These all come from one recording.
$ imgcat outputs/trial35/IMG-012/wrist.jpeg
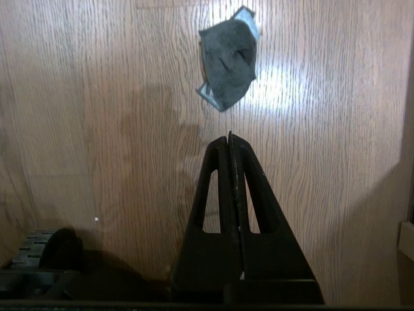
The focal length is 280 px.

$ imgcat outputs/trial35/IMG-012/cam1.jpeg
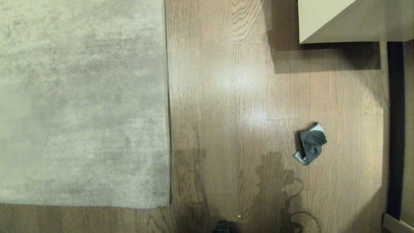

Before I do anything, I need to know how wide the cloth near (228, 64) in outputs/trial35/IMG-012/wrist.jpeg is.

About 0.097 meters.

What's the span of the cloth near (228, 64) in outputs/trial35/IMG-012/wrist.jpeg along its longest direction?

Roughly 0.151 meters at its longest.

